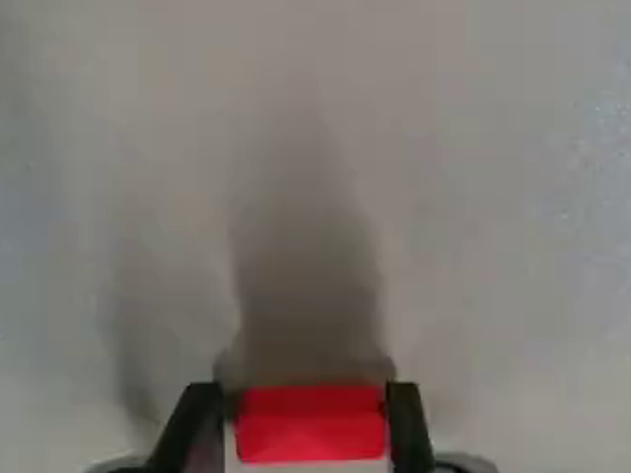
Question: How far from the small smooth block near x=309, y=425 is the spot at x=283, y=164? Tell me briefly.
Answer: approx 2.2 inches

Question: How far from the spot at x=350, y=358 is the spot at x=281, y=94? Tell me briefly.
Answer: approx 2.4 inches

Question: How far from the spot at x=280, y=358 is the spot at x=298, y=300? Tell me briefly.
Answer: approx 0.6 inches

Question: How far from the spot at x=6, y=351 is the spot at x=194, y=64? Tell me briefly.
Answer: approx 3.0 inches

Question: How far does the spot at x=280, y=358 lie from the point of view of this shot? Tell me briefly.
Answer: It's about 6.4 inches away.

